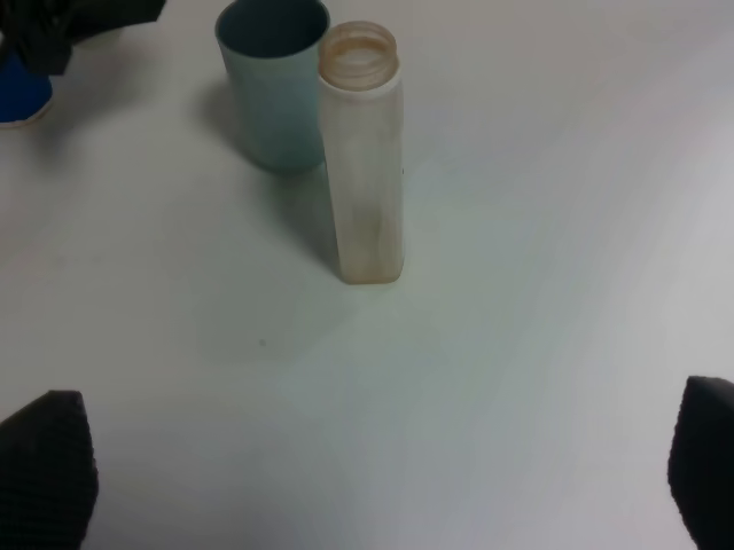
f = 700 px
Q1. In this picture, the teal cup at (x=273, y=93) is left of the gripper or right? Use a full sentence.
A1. Relative to the end effector, the teal cup at (x=273, y=93) falls on the left.

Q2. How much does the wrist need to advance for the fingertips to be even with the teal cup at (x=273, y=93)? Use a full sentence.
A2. Measured along the approach axis, the fingertips are short of the teal cup at (x=273, y=93) by 32.8 cm.

